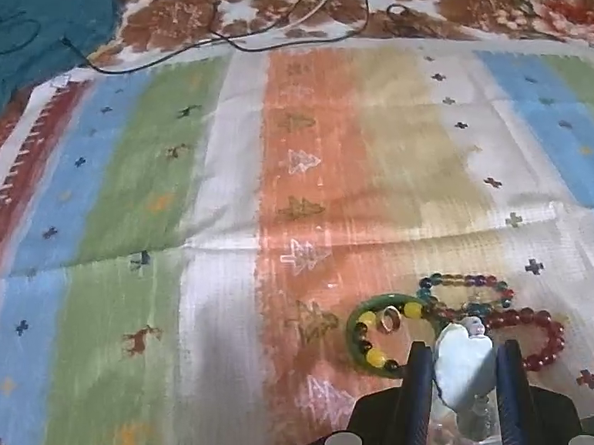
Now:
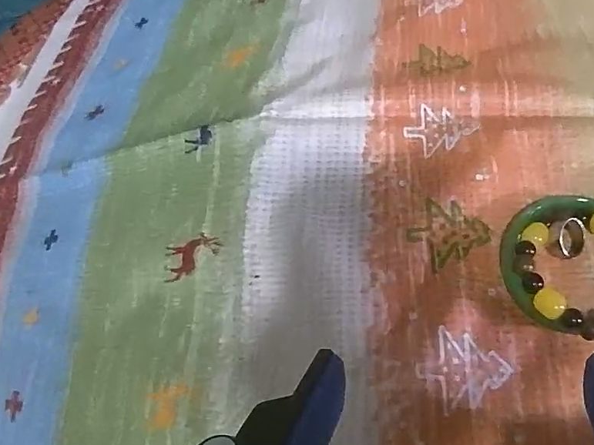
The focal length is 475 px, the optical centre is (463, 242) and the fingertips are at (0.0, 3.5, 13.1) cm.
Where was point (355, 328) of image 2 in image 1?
[255, 381]
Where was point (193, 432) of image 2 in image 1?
out of view
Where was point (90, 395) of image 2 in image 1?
[65, 439]
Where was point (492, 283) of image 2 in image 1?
[341, 351]
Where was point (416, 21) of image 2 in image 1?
[287, 179]
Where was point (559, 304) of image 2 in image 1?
[382, 357]
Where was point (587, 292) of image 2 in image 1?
[403, 351]
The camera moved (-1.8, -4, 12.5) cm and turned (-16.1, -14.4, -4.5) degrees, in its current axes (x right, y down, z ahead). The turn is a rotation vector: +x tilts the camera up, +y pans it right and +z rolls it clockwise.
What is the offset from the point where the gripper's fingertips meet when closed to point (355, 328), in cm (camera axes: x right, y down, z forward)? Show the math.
Match in image 1: (255, 381)
Lens distortion: too large to triangulate
Depth ≈ 20.5 cm
Right of the camera ≈ -4.8 cm
Down from the camera ≈ 3.8 cm
Offset = (right, down, depth) − fingertips = (-4.8, 3.8, 20.5) − (0.0, 3.5, 13.1) = (-4.8, 0.3, 7.4) cm
Between the fingers? no
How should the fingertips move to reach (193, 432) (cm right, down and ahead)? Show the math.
Match in image 1: out of view, so can't triangulate
Depth ≈ 17.8 cm
Right of the camera ≈ -12.3 cm
Down from the camera ≈ 8.7 cm
Offset = (right, down, depth) − fingertips = (-12.3, 8.7, 17.8) − (0.0, 3.5, 13.1) = (-12.3, 5.2, 4.7) cm
Between the fingers? no
